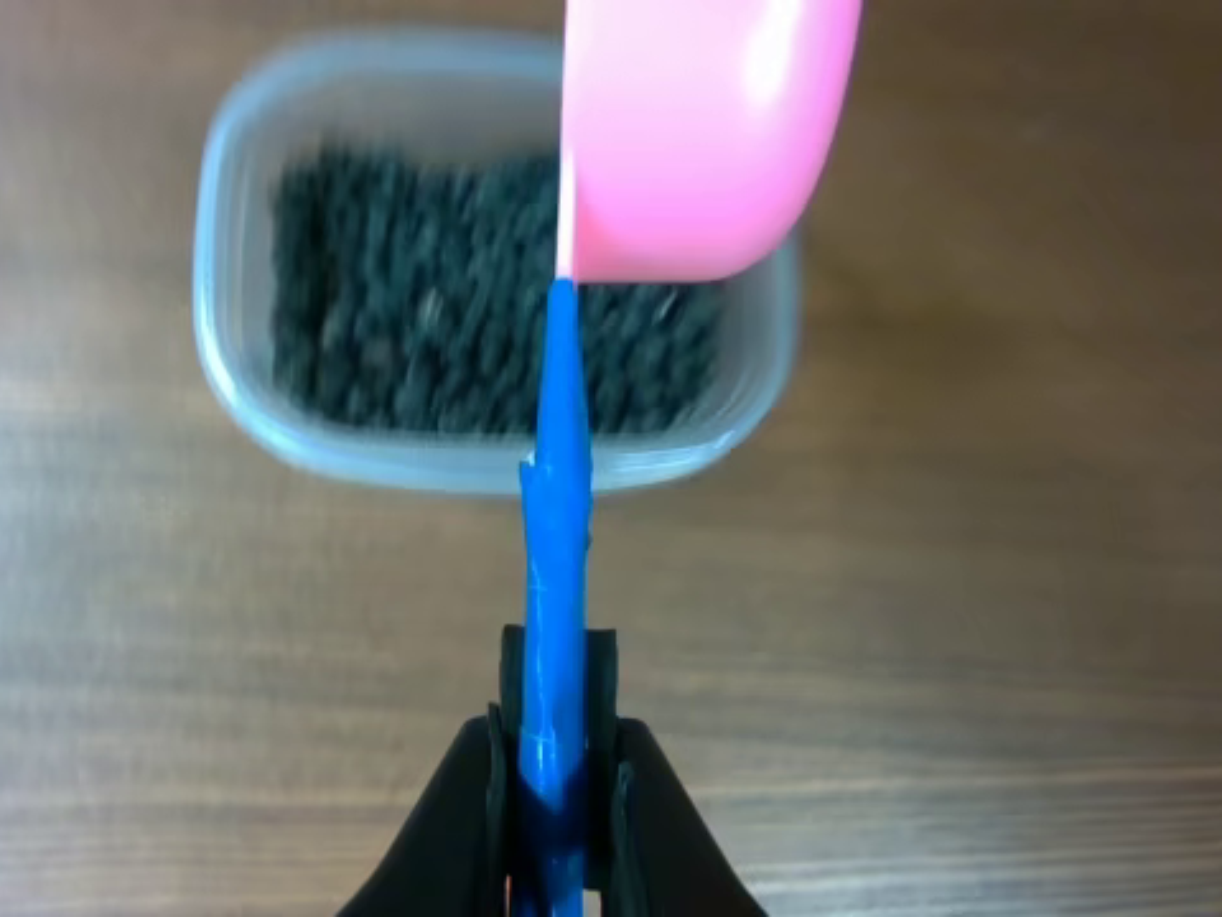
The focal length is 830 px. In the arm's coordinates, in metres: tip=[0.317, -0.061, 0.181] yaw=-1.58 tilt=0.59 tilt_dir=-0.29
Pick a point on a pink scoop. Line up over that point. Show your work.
Pink scoop: at (701, 77)
Where the gripper would land: (557, 760)
Offset right in the picture ≈ 0.018 m
Offset up in the picture ≈ 0.084 m
Picture right, in the arm's axes = (cos(yaw), sin(yaw)) = (cos(-1.58), sin(-1.58)) = (-0.009, -1.000)
Picture up, in the arm's axes = (-sin(yaw), cos(yaw)) = (1.000, -0.009)
Move = offset right × picture right + offset up × picture up = 0.018 × (-0.009, -1.000) + 0.084 × (1.000, -0.009) = (0.084, -0.019) m
Target = tip + move = (0.317, -0.061) + (0.084, -0.019) = (0.401, -0.080) m
Distance to move = √(0.084² + (-0.019)²) = 0.086 m
Lined up before moving (within 0.02 m)? 0.086 ≥ 0.02, so no
